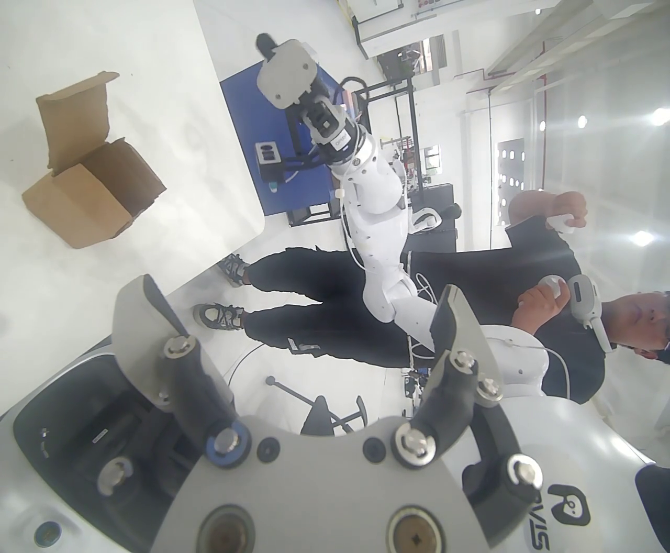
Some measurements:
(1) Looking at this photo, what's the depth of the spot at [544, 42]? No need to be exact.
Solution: roughly 4.5 m
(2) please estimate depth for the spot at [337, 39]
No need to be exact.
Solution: roughly 3.9 m
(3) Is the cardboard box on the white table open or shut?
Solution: The cardboard box is open, with its flap raised.
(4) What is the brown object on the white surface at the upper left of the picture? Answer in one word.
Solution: Box
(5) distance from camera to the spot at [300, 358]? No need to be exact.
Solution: roughly 2.1 m
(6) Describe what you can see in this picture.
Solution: Your gripper's jaws are in the foreground, with a brown cardboard box on a white table, a white robot arm, and a person in dark clothes standing in a bright workspace, all seen sideways.
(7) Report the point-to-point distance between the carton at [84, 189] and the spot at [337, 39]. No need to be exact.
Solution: roughly 5.3 m
